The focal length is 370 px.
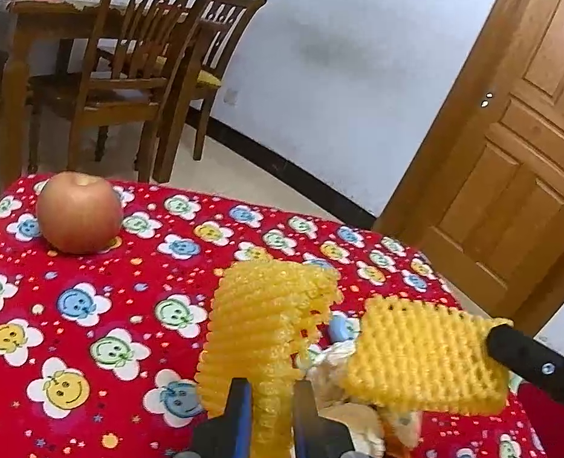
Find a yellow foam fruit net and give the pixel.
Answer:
[266, 324]

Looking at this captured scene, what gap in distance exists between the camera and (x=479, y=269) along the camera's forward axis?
1763 mm

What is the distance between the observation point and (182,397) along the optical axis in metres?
0.20

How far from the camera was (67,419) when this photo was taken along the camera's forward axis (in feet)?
0.53

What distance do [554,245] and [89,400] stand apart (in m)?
1.98

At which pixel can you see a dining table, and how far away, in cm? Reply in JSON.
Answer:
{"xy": [55, 20], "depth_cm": 77.1}

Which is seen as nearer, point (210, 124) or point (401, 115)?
point (401, 115)

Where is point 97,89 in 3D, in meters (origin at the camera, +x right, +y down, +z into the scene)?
(-0.555, -0.453, 0.990)

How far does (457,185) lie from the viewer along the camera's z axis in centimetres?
176.6

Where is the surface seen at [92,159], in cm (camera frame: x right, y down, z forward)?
(-87.8, -35.8, 156.8)

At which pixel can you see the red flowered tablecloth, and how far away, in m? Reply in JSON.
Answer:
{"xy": [39, 354], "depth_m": 0.185}

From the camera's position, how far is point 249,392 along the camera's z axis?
0.351 ft

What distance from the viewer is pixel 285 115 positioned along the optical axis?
1978mm

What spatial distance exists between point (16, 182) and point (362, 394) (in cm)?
39.3

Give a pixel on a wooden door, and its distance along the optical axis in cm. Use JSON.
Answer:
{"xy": [559, 137], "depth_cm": 140.2}

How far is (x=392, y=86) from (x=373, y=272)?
4.809 feet

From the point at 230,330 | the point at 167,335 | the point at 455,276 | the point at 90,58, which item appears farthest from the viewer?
the point at 455,276

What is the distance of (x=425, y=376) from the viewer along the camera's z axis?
0.501 ft

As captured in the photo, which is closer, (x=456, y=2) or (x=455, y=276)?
(x=456, y=2)

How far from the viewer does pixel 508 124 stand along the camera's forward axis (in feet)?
5.07

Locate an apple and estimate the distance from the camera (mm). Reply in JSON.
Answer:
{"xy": [80, 220], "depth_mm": 259}

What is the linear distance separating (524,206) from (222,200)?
1.71 metres
